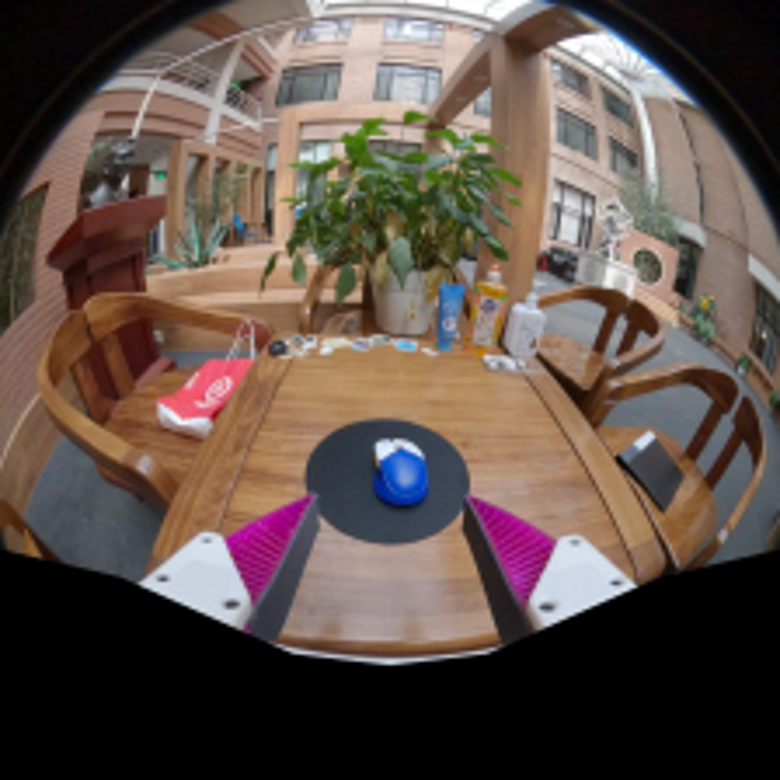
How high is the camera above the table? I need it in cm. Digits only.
30.7
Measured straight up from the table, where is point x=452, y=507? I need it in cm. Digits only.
0.0
